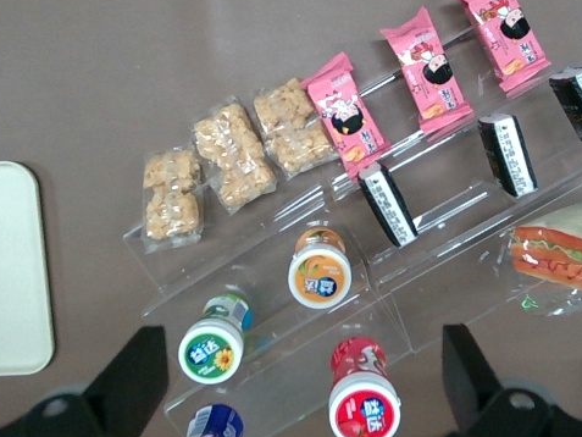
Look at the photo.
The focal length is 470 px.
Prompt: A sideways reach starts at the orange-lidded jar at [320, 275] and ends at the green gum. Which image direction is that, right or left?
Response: left

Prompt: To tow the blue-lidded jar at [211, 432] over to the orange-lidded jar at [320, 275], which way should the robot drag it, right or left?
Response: right

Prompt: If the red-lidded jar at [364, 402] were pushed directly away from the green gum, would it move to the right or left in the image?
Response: right

